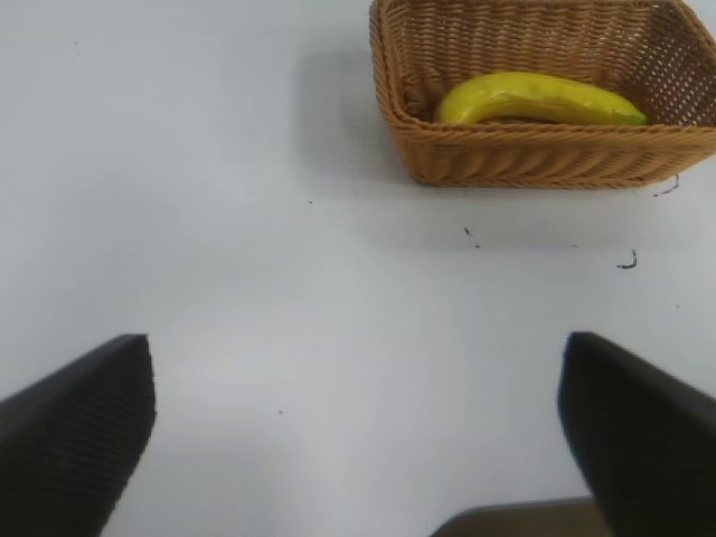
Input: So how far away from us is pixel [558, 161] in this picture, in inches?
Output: Its depth is about 14.6 inches.
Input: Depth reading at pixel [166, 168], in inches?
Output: Around 16.0 inches.
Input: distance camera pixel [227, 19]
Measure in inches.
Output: Roughly 20.2 inches.
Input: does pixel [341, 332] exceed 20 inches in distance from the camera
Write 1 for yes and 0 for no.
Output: 0
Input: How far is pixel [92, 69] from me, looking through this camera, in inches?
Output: Looks like 18.3 inches.
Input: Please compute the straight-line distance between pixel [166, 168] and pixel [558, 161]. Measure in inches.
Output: Around 10.5 inches, point to point.
